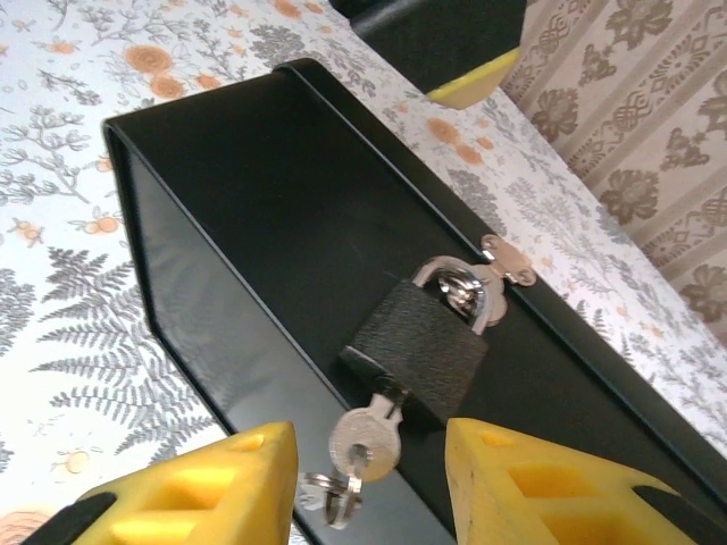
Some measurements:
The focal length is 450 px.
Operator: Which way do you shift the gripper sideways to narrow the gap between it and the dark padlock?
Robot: right
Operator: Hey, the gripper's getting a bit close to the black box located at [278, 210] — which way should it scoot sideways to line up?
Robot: left
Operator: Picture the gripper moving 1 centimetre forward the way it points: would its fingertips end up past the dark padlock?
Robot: nope
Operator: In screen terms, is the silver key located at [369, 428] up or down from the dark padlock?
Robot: down
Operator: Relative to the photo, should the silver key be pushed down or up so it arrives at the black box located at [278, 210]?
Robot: up
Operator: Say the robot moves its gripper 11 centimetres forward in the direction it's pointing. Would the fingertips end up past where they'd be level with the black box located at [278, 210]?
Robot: yep
